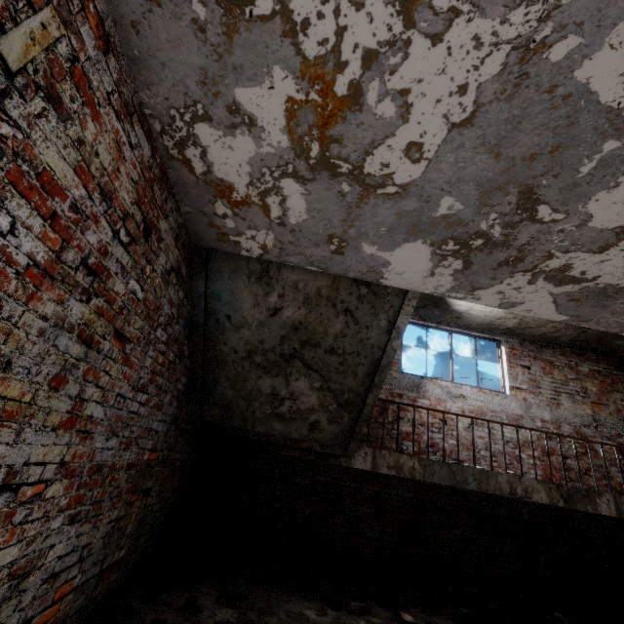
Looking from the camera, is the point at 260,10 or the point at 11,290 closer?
the point at 11,290

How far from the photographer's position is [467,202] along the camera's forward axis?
2.16 meters

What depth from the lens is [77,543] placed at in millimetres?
2201

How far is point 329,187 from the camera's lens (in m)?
2.25

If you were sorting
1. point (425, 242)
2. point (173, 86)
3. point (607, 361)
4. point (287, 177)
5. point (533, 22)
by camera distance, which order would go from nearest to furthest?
1. point (533, 22)
2. point (173, 86)
3. point (287, 177)
4. point (425, 242)
5. point (607, 361)

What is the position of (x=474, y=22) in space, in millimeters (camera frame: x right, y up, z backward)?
(695, 1238, -1336)

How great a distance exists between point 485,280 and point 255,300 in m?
2.34

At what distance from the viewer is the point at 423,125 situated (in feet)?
5.74

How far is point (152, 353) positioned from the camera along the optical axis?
2.77 m

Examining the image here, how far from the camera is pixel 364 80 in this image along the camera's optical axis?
5.25 feet

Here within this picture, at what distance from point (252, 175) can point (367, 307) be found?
6.12 ft

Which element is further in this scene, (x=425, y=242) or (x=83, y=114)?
(x=425, y=242)

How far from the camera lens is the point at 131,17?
5.00 feet

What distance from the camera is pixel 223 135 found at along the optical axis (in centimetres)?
202

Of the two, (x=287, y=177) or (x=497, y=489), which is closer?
(x=287, y=177)

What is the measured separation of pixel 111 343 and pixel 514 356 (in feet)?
27.6

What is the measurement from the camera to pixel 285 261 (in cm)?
319

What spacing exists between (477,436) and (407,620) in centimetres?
422

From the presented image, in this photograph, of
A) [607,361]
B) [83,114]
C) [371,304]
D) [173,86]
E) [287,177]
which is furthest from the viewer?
[607,361]

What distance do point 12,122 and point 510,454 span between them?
849 cm

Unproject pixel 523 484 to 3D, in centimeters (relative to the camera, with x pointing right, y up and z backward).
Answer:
(330, -269, -488)

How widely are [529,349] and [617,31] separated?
796 centimetres

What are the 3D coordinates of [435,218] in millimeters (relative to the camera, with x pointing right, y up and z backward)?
(927, 699, -2344)
